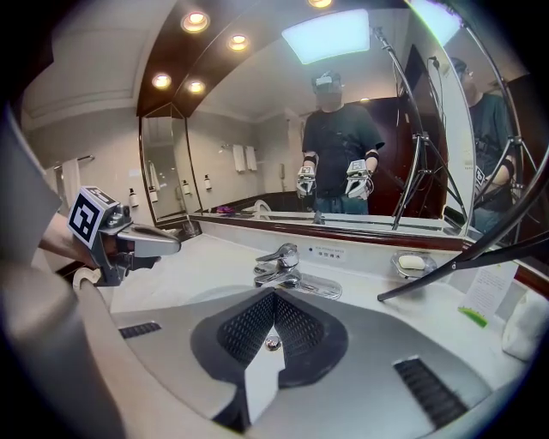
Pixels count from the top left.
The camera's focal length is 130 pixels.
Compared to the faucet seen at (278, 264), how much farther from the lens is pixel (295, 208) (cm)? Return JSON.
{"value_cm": 173.6}
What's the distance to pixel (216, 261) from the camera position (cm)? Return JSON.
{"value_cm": 49.2}
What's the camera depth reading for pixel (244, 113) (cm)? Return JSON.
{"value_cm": 159.7}
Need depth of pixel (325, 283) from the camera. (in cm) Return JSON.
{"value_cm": 31.0}
